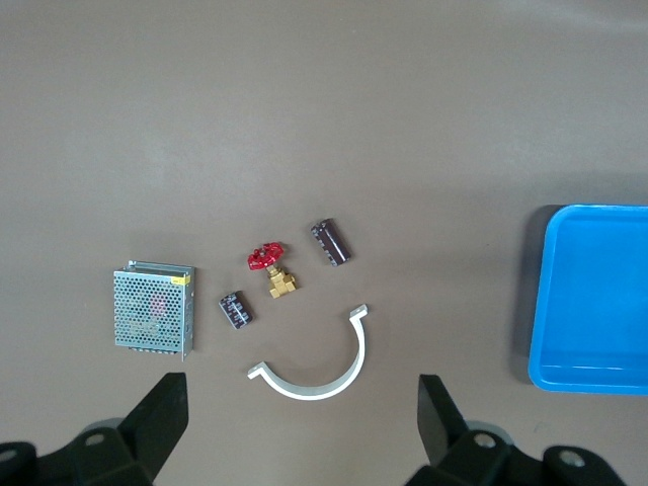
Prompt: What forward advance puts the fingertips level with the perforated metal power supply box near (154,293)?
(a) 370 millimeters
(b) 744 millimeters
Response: (a)

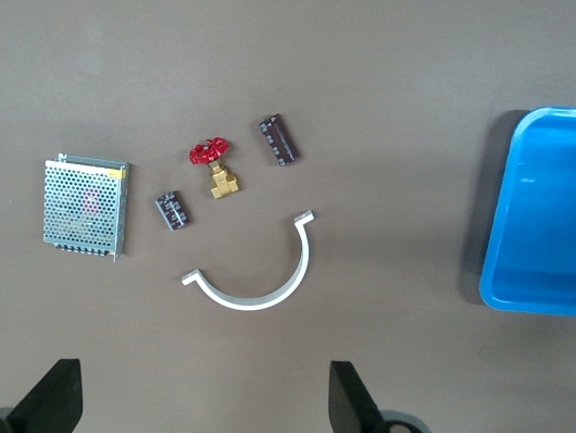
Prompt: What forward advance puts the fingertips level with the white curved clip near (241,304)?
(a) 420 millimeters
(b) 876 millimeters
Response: (a)

